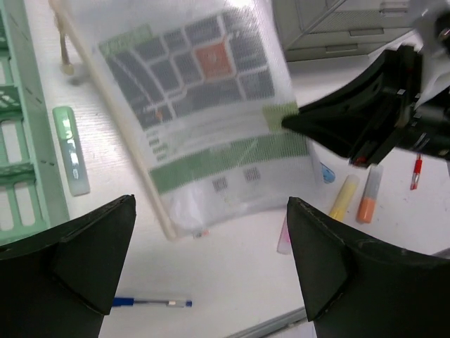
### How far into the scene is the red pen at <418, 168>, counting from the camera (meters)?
Around 0.575 meters.

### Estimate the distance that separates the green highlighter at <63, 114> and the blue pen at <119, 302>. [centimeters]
About 26.3 centimeters.

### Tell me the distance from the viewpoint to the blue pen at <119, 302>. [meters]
That's 0.375 meters.

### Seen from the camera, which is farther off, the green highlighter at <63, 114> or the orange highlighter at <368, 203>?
My answer is the orange highlighter.

